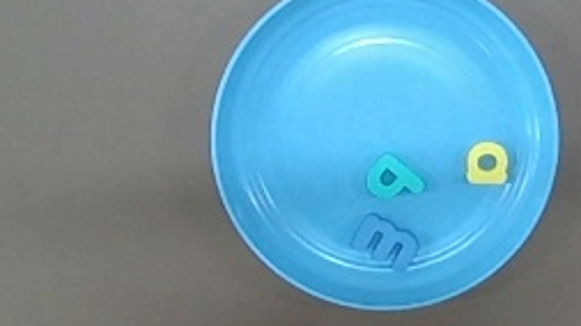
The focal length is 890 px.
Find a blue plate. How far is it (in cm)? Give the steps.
Location: (386, 111)
Opposite edges: (264, 17), (506, 259)
Size in pixels = √((506 - 264)² + (259 - 17)²) = 342 px
Actual size ≈ 19.6 cm
Depth = focal length · actual size / size in pixels = 890 · 19.6 / 342 = 51.0 cm
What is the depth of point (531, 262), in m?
0.551
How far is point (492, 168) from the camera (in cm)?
53.1
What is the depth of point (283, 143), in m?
0.525
